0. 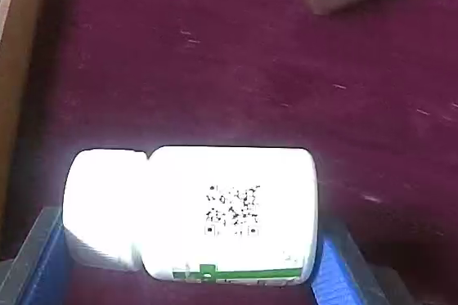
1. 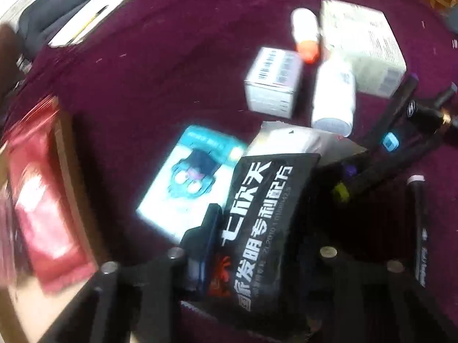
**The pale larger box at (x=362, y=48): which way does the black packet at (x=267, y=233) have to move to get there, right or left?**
right

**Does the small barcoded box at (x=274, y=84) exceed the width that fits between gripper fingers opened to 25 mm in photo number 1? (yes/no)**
Yes

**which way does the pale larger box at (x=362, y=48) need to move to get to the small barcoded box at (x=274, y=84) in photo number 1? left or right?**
left

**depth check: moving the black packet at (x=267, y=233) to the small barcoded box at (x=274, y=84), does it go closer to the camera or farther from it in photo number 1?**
farther

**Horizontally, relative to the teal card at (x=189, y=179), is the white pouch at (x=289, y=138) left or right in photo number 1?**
right

